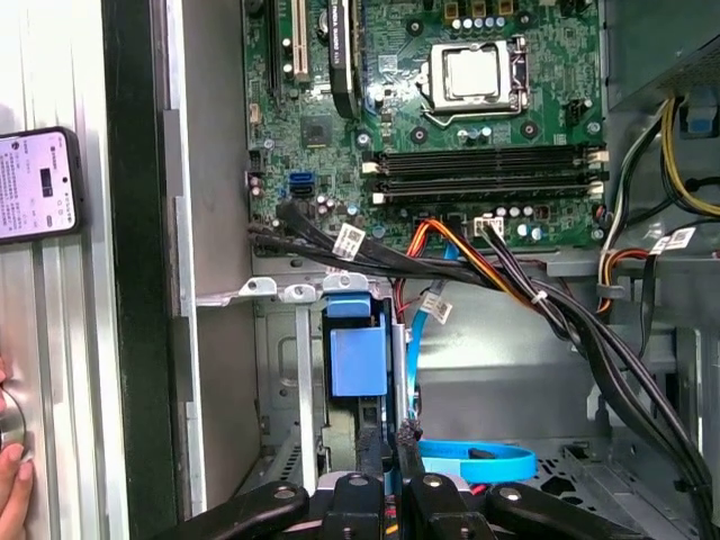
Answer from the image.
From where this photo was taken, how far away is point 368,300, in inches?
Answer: 6.7
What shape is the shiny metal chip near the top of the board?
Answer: The shiny chip is roughly square.
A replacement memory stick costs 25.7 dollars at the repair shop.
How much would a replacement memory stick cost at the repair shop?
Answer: 25.7 dollars
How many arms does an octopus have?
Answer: An octopus has eight arms.
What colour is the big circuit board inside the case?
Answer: The circuit board is green.
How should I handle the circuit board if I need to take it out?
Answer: Hold it by the edges, power off.
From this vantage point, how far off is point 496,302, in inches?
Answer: 12.8
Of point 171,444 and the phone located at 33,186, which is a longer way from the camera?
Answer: phone located at 33,186
